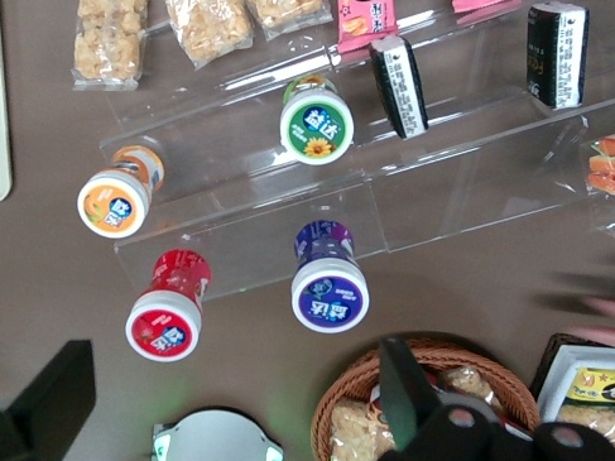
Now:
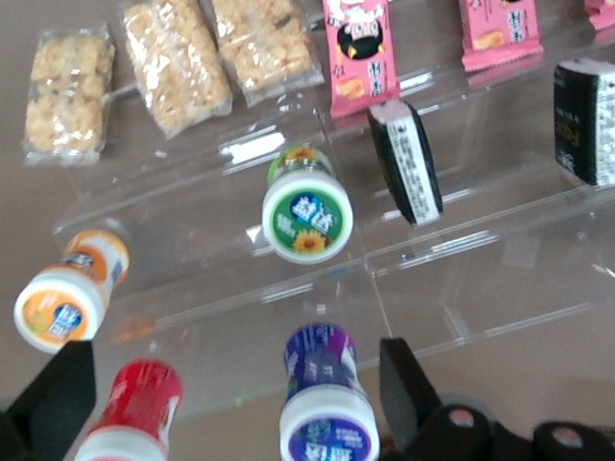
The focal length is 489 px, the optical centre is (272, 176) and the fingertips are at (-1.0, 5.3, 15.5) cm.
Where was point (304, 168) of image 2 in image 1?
[315, 88]
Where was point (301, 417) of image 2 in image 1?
[308, 279]
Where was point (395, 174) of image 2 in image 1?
[390, 95]
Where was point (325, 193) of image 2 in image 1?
[331, 107]
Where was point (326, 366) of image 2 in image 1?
[329, 247]
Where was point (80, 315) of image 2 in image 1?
[130, 207]
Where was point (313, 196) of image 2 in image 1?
[322, 109]
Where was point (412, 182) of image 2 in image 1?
[403, 102]
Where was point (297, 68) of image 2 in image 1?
[309, 8]
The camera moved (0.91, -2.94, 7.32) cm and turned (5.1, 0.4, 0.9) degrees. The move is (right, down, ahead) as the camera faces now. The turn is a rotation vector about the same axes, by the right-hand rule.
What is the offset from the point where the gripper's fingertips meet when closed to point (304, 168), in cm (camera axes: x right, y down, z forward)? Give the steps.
In image 1: (315, 88)
Lens distortion: small
With the camera's turn undone = (315, 88) rotated by (-5.1, -0.4, -0.9) degrees = (310, 132)
Disparity in y = 132 - 168 = -36 px
Pixels from centre = 132 - 176 = -44 px
Depth = (focal length * move down - pixels from centre * move ahead) / disparity = (489 * (-2.94) - (-44) * 7.32) / (-36) = (-1437.66 - (-322.08)) / (-36) = -1115.58 / (-36) = 31.0 cm
Right of the camera = (x - centre x) * depth / focal length = (304 - 272) * 31.0 / 489 = 2.0 cm
Down from the camera = (y - centre y) * depth / focal length = (168 - 176) * 31.0 / 489 = -0.5 cm
From the fingertips = (right, down, depth) - fingertips = (2.0, -0.5, 31.0) - (-1.0, 5.3, 15.5) = (3.0, -5.8, 15.5) cm
Between the fingers? no
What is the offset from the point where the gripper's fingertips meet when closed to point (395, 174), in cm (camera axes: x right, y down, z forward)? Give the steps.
In image 1: (390, 95)
Lens distortion: small
With the camera's turn undone = (390, 95) rotated by (-5.1, -0.4, -0.9) degrees = (384, 137)
Disparity in y = 137 - 174 = -37 px
Pixels from centre = 137 - 176 = -39 px
Depth = (focal length * move down - pixels from centre * move ahead) / disparity = (489 * (-2.94) - (-39) * 7.32) / (-37) = (-1437.66 - (-285.48)) / (-37) = -1152.18 / (-37) = 31.1 cm
Right of the camera = (x - centre x) * depth / focal length = (395 - 272) * 31.1 / 489 = 7.8 cm
Down from the camera = (y - centre y) * depth / focal length = (174 - 176) * 31.1 / 489 = -0.1 cm
From the fingertips = (right, down, depth) - fingertips = (7.8, -0.1, 31.1) - (-1.0, 5.3, 15.5) = (8.8, -5.4, 15.6) cm
Between the fingers? no
